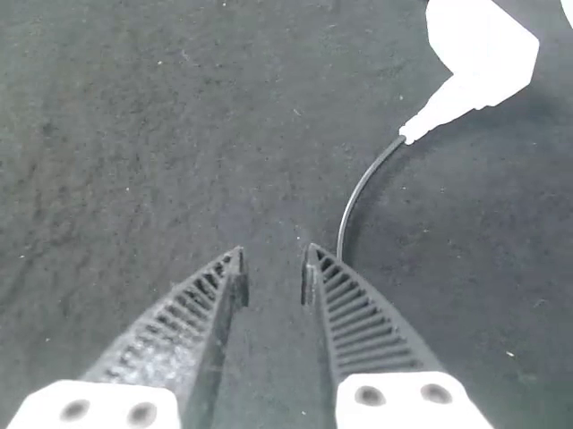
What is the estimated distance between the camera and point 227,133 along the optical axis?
0.20 meters

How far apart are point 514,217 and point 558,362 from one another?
59mm

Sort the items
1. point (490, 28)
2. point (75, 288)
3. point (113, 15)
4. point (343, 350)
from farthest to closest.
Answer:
point (113, 15)
point (75, 288)
point (490, 28)
point (343, 350)

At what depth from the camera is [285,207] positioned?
0.608 feet

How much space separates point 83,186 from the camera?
7.87 inches

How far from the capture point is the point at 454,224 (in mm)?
175

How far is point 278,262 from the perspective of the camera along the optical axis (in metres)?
0.18

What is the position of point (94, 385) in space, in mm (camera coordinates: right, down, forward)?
(-35, 33, 77)

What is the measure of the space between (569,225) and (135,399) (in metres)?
0.18

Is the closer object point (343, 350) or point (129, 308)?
point (343, 350)

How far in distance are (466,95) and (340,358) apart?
13.4 centimetres

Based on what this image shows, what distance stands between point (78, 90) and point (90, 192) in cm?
5.8

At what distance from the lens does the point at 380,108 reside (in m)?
0.19

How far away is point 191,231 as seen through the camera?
0.19 m

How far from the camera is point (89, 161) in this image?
20.3cm

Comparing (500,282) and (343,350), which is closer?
(343,350)

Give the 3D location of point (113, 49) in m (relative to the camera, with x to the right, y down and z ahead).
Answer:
(-0.090, -0.085, 0.217)

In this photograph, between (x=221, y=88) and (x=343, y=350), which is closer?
(x=343, y=350)

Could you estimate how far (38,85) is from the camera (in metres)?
0.22

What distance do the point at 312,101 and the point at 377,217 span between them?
6.5 cm

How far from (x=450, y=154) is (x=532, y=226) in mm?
45

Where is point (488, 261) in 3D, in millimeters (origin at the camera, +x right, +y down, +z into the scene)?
(86, 22, 170)

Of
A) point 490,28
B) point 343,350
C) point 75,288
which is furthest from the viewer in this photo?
point 75,288
